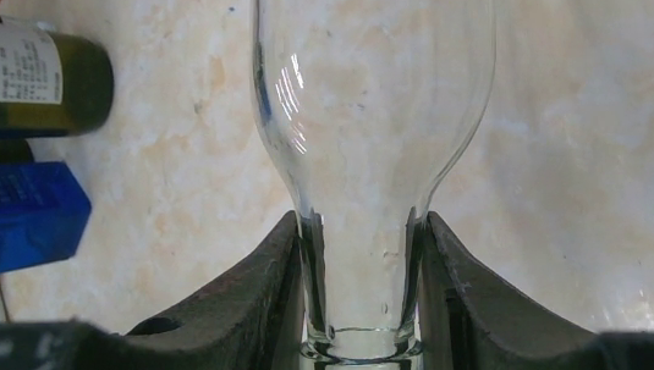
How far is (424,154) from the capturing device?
110 mm

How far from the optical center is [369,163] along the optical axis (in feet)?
0.36

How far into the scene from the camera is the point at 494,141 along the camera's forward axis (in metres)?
0.21

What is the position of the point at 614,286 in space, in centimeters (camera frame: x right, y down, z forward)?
(10.6, 3.8, 18.8)

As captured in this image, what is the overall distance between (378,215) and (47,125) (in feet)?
1.07

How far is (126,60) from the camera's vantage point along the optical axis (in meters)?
0.38

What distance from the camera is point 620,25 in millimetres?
177

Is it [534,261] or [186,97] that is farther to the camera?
[186,97]

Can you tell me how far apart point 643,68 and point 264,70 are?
0.461 feet

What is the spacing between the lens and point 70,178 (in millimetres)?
431

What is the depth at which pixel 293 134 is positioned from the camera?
0.359 feet

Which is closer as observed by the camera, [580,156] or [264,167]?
[580,156]

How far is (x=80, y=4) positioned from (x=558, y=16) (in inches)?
14.15

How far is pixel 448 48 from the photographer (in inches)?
4.05

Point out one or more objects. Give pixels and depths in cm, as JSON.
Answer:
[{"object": "wine bottle", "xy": [368, 60], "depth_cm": 10.3}]

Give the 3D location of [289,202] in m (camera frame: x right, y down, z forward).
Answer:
(-0.020, 0.009, 0.288)

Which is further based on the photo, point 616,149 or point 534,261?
point 534,261

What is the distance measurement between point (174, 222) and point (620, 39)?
0.922 feet
